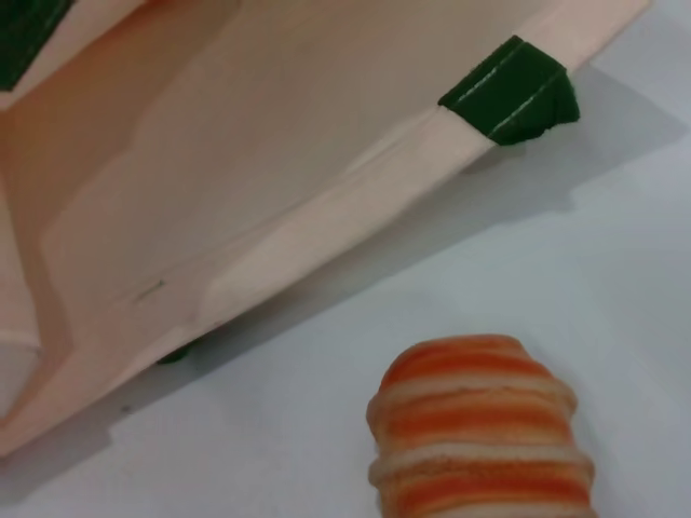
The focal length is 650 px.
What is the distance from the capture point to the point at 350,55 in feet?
1.007

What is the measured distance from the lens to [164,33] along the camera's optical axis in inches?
13.19

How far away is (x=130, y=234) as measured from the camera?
0.883 ft

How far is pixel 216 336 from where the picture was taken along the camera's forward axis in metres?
0.243

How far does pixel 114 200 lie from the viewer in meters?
0.281

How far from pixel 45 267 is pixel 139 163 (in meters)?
0.061

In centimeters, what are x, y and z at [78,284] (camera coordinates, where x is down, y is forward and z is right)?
(0.9, 25.7, -10.7)

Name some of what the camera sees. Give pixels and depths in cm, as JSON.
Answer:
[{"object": "hem", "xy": [325, 205], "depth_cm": 26.1}]

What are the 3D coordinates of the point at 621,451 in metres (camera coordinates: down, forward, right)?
(0.061, 0.210, 0.085)

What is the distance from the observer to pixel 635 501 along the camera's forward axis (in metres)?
0.201

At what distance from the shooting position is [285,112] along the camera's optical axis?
0.299 m

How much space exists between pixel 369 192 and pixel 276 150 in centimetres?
5.5

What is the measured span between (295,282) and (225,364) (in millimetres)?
39

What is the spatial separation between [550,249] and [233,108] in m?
0.156

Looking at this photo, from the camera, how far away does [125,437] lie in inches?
8.73
